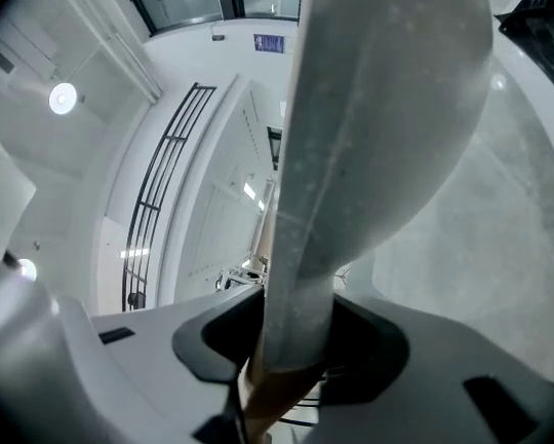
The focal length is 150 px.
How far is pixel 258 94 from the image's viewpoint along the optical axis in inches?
102.09

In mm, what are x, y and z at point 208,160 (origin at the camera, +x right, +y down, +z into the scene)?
(-1059, -925, 2198)

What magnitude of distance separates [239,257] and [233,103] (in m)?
4.69

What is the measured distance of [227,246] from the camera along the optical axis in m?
4.53

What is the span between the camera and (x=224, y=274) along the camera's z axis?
7.526 feet

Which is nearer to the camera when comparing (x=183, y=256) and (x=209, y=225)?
(x=183, y=256)

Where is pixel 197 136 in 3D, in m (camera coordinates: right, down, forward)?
(-1.303, -1.358, 2.169)

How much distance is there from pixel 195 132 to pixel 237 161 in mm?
1660

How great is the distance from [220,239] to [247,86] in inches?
139.66

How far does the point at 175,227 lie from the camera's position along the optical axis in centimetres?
219.3

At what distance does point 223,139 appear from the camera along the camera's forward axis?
2.34 m

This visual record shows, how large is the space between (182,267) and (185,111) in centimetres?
296.6

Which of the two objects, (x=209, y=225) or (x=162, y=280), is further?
(x=209, y=225)

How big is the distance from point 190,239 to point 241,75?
3075 millimetres

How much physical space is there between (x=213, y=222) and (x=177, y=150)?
1717mm

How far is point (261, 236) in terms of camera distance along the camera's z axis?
20.627 feet

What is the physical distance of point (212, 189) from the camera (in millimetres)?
3091

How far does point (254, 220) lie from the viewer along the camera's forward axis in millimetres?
6232

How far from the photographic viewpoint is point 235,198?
429.6 cm

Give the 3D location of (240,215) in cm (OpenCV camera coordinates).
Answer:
(-118.5, -21.1, 499.7)

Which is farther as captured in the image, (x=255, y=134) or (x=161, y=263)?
(x=255, y=134)
